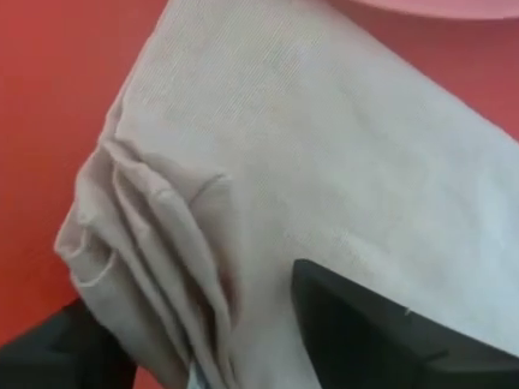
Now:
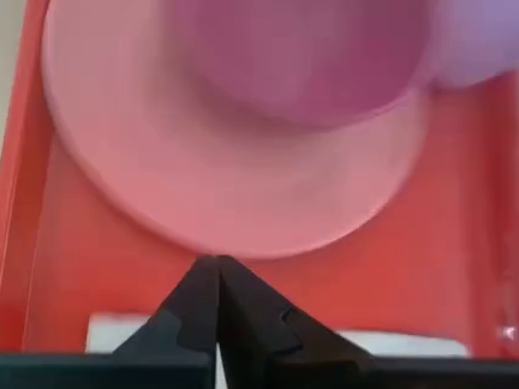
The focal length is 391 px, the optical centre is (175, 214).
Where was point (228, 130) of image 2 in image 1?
out of view
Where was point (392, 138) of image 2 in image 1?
out of view
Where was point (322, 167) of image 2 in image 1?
out of view
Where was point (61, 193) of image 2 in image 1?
out of view
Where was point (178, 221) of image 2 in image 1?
out of view
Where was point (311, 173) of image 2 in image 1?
out of view
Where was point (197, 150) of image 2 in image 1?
out of view
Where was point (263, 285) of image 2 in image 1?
on the gripper
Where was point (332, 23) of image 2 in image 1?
out of view
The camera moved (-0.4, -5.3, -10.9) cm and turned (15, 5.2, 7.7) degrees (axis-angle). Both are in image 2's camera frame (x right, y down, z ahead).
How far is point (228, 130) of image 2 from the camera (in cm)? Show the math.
Match in image 1: out of view, so can't triangulate
Estimated depth ~ 25.0 cm
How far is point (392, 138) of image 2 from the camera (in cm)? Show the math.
Match in image 1: out of view, so can't triangulate
Estimated depth ~ 25.8 cm
